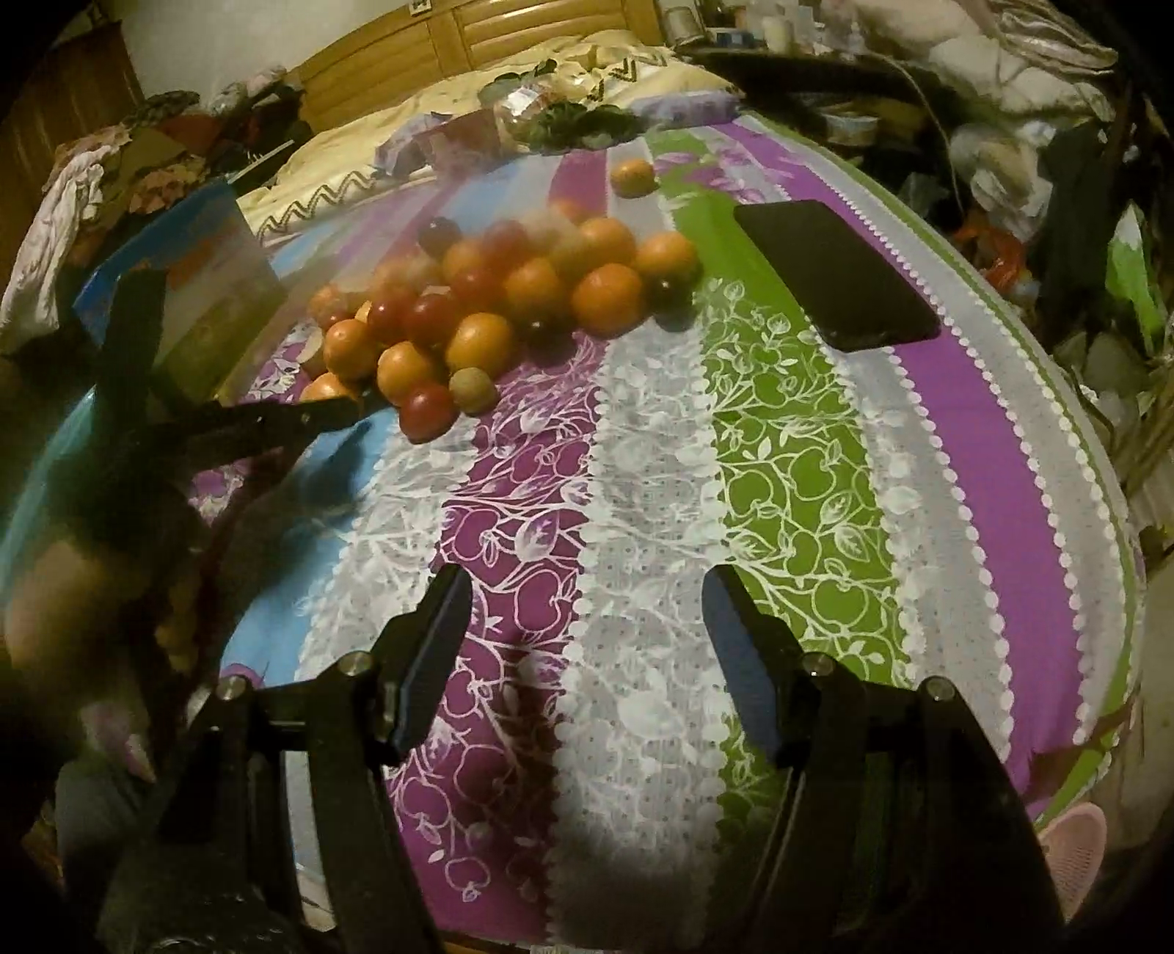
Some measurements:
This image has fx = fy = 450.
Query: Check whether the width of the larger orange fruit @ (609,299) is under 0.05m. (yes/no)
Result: Yes.
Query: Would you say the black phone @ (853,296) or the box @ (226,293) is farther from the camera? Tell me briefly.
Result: As for the black phone @ (853,296) and the box @ (226,293), the farther away is the box.
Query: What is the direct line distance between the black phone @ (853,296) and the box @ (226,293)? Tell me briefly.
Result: The real-world distance between the black phone @ (853,296) and the box @ (226,293) is approximately 0.479m.
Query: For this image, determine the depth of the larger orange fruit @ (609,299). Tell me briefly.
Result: The larger orange fruit @ (609,299) has a depth from the camera of 0.221m.
